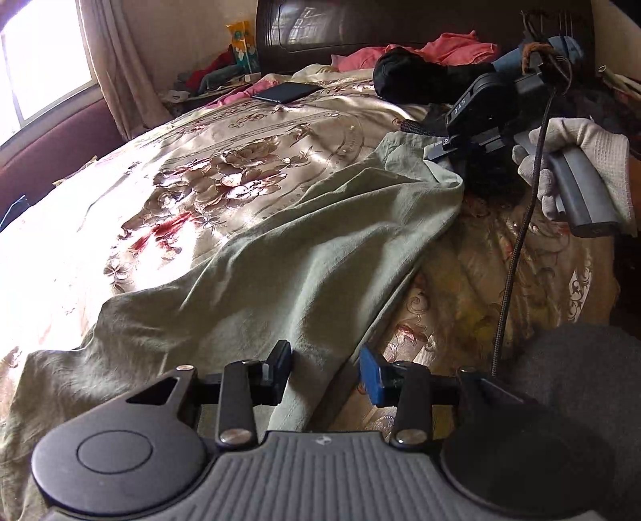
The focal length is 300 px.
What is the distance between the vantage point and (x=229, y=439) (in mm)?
58

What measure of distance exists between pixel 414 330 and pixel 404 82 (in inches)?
22.49

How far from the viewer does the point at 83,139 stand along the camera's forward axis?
51.58 inches

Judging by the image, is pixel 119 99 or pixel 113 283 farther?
pixel 119 99

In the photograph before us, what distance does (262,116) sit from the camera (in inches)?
24.35

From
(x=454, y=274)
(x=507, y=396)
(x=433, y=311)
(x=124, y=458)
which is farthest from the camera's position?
(x=454, y=274)

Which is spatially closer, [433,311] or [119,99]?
[433,311]

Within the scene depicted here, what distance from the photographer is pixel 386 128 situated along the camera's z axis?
1.504 ft

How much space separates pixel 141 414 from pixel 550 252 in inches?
13.35

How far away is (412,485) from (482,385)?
4.6cm

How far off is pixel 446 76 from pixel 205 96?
139.0 cm

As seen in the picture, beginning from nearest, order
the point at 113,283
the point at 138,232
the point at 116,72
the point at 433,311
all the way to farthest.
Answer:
1. the point at 433,311
2. the point at 113,283
3. the point at 138,232
4. the point at 116,72

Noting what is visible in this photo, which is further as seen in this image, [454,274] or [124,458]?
[454,274]

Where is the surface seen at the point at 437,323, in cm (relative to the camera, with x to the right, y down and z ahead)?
(7.2, 2.9, 17.7)

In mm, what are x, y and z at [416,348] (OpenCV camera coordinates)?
(56, 42, 169)

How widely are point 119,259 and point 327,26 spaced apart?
131.7 cm

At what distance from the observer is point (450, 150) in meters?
0.265

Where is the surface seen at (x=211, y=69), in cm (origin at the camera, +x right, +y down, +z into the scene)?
(-71.2, -132.5, 146.8)

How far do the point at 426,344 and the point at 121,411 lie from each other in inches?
6.22

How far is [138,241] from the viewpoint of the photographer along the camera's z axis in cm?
30.5

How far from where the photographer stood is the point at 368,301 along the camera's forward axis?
0.166 meters

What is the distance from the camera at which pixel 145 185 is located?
42.9cm

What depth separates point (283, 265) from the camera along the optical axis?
19.2 centimetres
